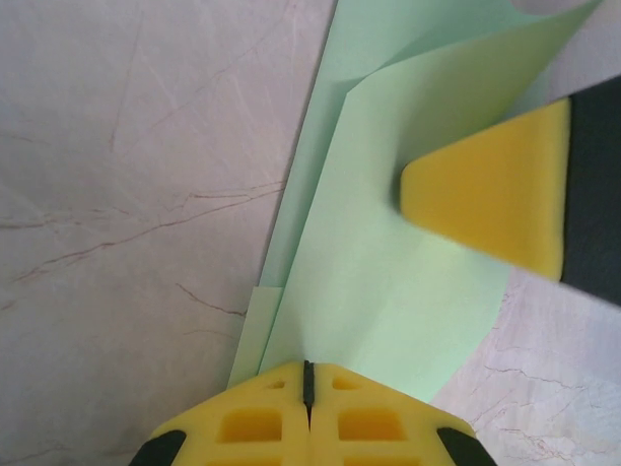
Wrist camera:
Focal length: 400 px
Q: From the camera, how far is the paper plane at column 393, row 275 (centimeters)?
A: 11.0
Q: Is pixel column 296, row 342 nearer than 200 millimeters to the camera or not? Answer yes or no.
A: Yes.
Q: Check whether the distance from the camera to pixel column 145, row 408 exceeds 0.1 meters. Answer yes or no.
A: No.
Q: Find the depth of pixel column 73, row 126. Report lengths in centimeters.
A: 6.3
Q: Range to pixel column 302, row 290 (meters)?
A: 0.093
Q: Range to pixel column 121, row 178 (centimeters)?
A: 6.8
